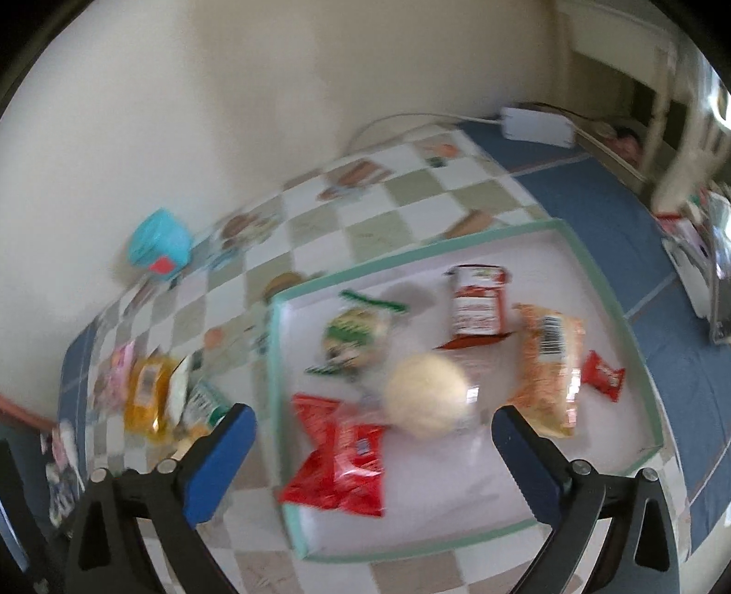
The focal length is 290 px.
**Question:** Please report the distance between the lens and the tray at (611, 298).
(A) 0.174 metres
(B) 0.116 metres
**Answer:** (A)

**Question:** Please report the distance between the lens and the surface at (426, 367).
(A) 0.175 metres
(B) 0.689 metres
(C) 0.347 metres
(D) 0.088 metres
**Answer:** (A)

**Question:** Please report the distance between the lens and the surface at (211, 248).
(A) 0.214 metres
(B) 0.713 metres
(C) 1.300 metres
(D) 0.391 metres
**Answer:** (D)

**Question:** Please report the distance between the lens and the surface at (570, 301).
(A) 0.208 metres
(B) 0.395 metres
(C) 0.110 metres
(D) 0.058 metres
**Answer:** (A)

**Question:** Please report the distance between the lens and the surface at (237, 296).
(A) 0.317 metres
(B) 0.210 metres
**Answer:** (A)

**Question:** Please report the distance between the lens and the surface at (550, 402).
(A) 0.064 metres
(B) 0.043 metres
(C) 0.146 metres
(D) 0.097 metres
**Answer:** (C)

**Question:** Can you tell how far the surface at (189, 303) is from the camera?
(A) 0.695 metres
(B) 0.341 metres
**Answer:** (B)

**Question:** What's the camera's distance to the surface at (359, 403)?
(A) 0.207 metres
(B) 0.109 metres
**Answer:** (A)

